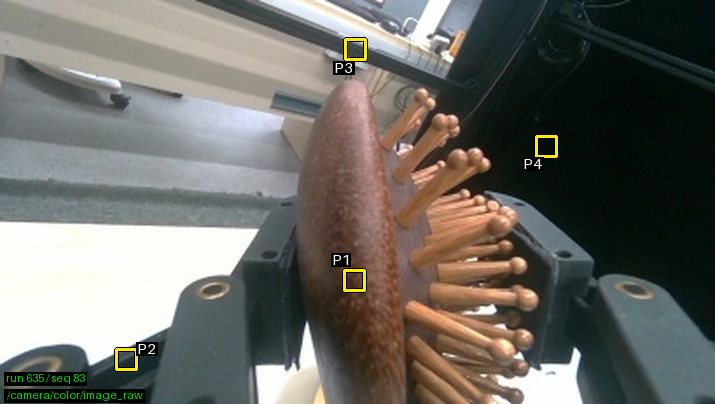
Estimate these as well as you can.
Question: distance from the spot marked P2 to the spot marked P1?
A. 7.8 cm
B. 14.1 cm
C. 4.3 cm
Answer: C

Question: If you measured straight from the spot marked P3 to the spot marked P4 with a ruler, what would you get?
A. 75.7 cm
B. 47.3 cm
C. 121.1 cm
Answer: A

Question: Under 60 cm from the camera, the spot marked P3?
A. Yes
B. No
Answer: B

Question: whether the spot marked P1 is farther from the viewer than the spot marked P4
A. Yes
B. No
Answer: B

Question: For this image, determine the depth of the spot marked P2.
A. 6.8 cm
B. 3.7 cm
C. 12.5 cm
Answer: A

